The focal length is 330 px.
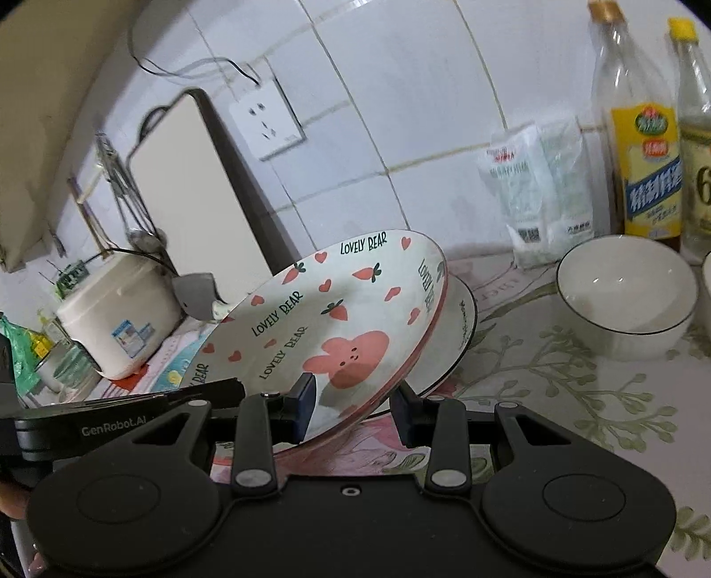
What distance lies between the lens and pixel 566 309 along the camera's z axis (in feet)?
0.621

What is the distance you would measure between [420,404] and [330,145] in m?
0.358

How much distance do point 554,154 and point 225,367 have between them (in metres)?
0.340

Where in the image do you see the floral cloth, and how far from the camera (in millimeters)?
(555, 378), 209 millimeters

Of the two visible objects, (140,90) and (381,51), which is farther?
(140,90)

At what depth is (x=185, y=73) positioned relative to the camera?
354 millimetres

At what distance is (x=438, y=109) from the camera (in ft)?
0.968

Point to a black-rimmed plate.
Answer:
(453,338)

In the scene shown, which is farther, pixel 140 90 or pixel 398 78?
pixel 140 90

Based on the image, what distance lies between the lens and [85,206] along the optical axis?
0.689 m

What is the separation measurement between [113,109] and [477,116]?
645mm

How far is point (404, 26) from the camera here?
242 mm

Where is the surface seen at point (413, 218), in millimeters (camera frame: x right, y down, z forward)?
(79, -111, 398)

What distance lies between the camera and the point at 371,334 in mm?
184

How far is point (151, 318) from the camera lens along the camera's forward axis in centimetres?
59.0

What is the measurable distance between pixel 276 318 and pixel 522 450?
0.654 feet

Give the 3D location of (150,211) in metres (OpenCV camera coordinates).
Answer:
(-0.390, -0.188, 0.545)

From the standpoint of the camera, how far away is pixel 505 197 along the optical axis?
0.285m

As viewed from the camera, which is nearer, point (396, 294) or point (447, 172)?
point (396, 294)
